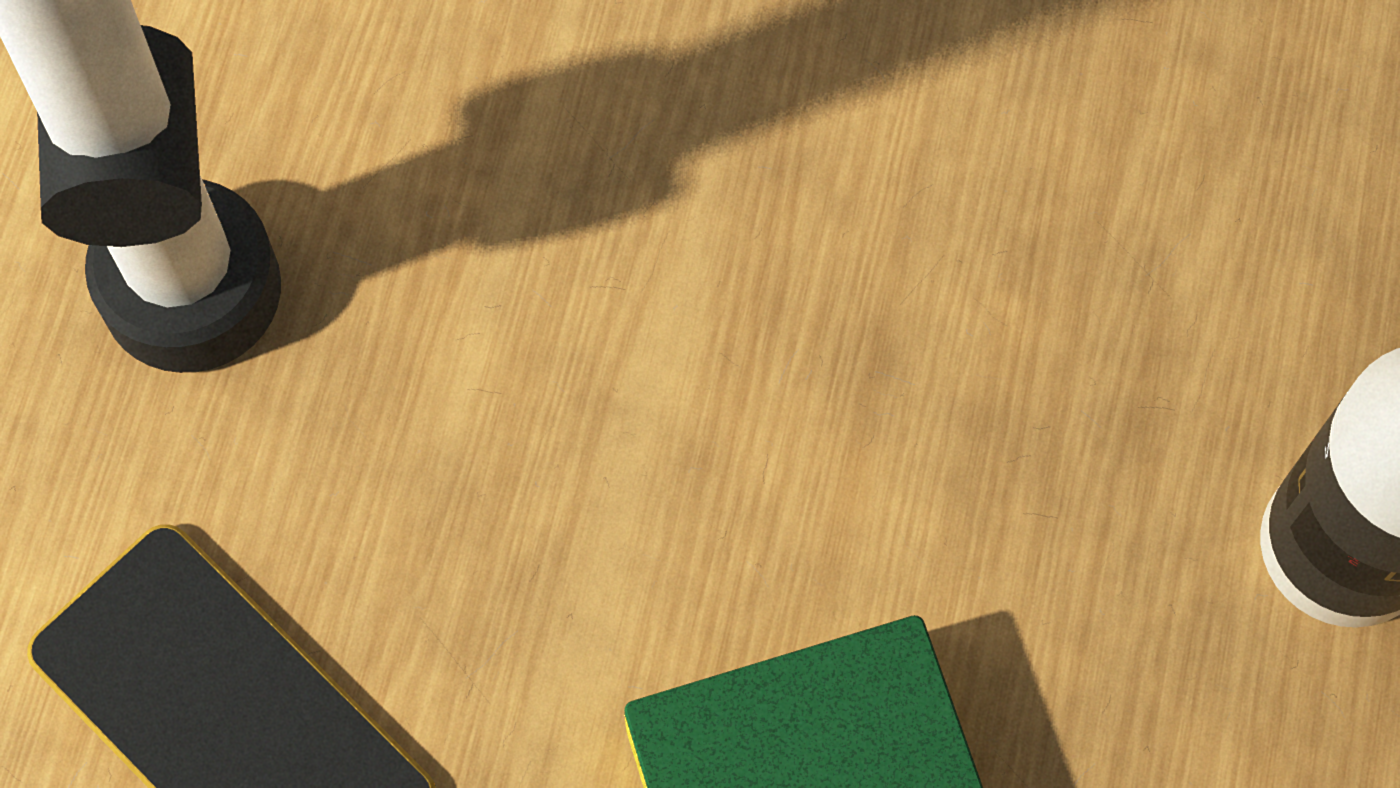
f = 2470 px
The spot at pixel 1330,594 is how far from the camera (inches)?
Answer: 35.4 inches
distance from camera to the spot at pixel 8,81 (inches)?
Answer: 39.5 inches
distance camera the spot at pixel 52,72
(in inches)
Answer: 29.8 inches
